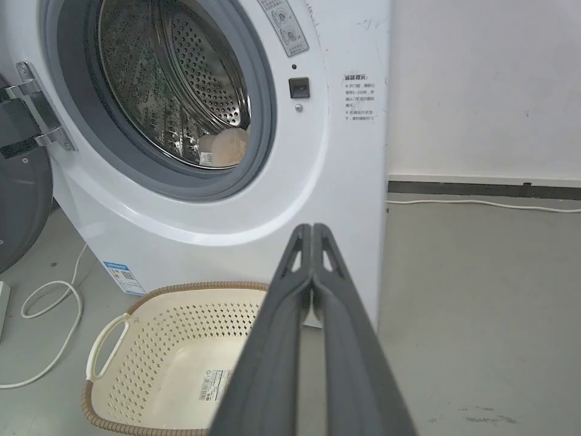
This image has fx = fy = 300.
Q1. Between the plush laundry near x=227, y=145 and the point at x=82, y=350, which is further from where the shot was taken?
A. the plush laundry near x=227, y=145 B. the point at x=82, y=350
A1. B

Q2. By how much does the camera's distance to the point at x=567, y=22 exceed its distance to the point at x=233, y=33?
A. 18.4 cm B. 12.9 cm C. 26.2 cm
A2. C

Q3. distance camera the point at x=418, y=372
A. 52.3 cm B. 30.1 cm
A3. A

